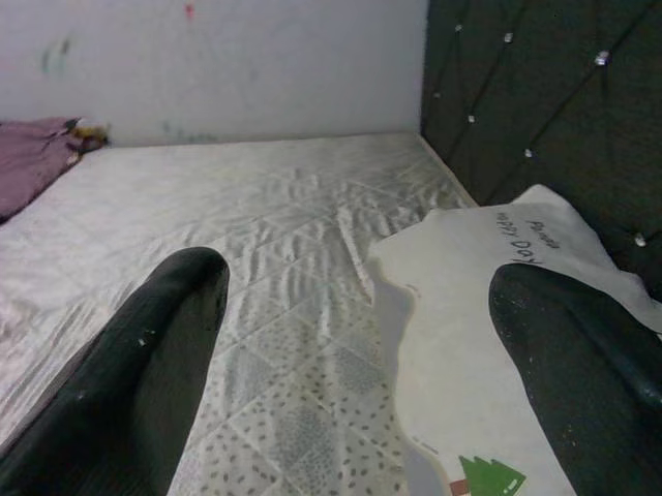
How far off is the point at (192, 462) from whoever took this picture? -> approximately 46.8 cm
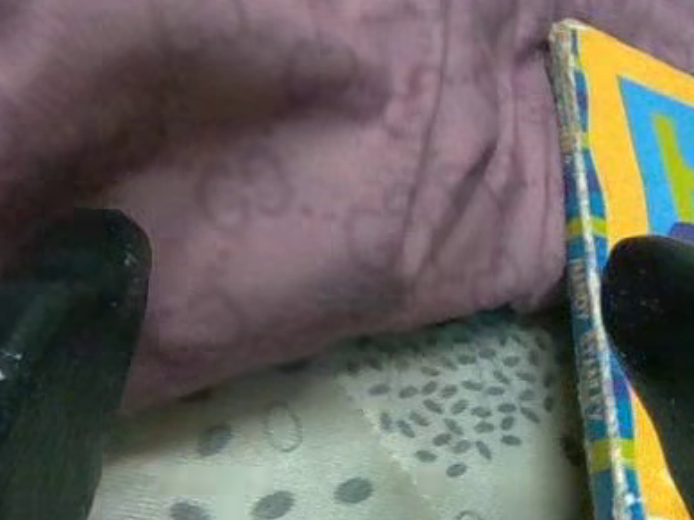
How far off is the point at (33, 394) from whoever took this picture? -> approximately 6.3 cm
